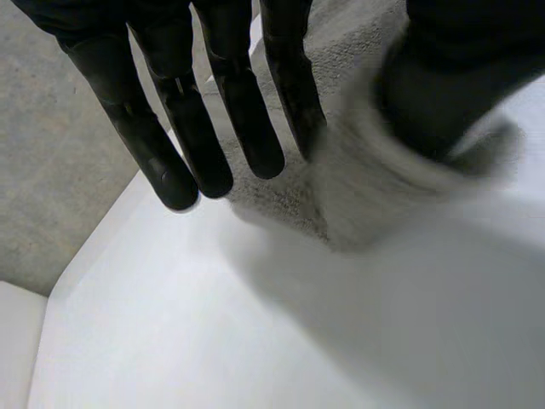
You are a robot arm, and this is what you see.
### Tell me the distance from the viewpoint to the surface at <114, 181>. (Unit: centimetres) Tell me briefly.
Roughly 58.5 cm.

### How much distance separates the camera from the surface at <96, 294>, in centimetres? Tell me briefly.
Maybe 37.1 cm.

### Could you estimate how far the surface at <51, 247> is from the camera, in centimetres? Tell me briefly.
56.3 cm or so.

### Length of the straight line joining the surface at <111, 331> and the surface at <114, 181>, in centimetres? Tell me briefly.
About 36.1 cm, straight-line.

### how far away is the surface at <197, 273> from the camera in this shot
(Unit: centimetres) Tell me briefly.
Estimated at 23.9 cm.

